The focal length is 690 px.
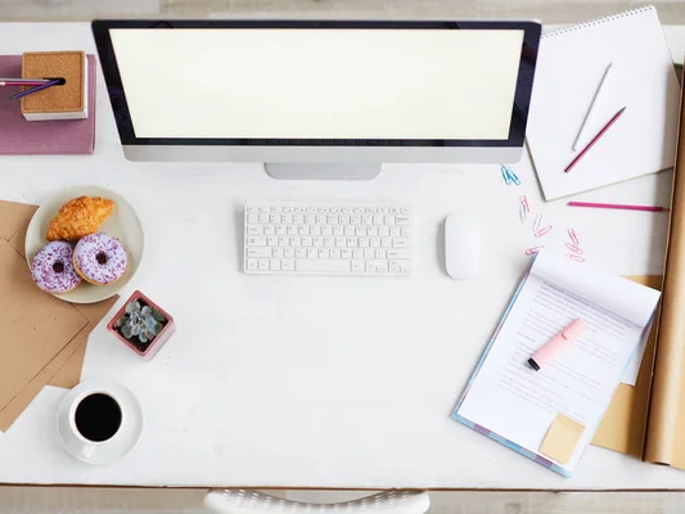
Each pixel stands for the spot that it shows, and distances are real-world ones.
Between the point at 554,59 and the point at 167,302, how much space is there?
748mm

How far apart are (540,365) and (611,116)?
0.43 meters

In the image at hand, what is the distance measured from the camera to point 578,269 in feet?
3.48

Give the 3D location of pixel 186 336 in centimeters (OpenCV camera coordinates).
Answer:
(-24, 12, 106)

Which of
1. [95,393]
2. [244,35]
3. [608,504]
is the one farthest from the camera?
[608,504]

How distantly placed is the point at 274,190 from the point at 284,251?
4.2 inches

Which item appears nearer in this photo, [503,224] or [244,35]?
[244,35]

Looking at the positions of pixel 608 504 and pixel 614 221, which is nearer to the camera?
pixel 614 221

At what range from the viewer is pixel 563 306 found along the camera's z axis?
3.50 ft

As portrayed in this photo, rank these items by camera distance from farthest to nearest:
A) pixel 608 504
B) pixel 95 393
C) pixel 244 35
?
pixel 608 504 → pixel 95 393 → pixel 244 35

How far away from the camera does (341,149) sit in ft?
3.24

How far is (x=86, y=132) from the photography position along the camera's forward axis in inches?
44.0

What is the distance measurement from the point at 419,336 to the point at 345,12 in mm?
962

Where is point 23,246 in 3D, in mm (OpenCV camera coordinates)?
(-504, -17, 1082)

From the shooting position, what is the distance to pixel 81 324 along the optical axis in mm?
1061

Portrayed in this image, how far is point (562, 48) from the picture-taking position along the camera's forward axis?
115 centimetres

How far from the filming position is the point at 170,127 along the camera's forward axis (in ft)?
3.15

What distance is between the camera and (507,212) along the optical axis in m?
1.11

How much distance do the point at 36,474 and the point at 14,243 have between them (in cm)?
36

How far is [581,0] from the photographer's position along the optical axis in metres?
1.66

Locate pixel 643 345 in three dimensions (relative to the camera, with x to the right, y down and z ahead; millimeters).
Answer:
(461, 135, 1056)

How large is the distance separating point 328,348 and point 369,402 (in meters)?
0.10
